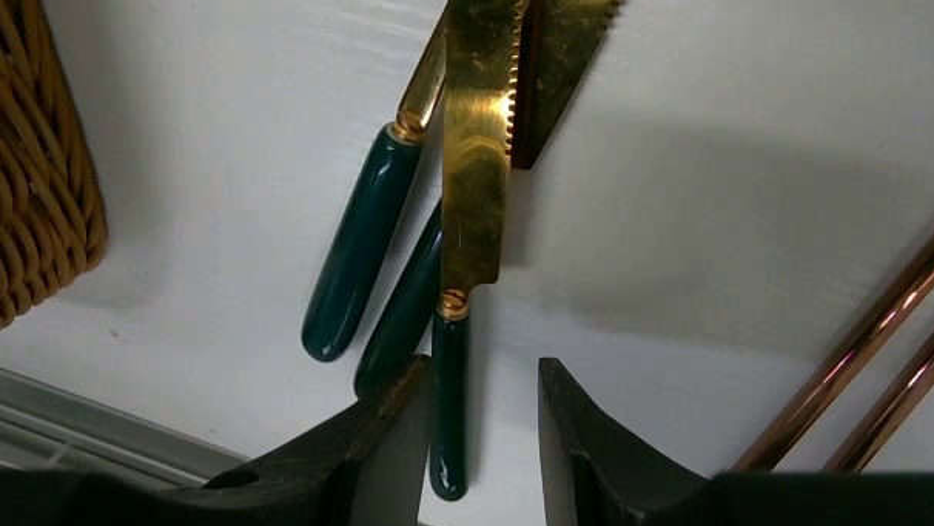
Prompt: am i left of the wicker tray @ (53, 219)
Response: no

Prompt: am i left of the teal utensil handle @ (378, 196)
Response: no

Prompt: Along the direction of approach, how far does the teal utensil handle @ (378, 196) lie ahead of the tips? Use mm. Digits only.
Response: 30

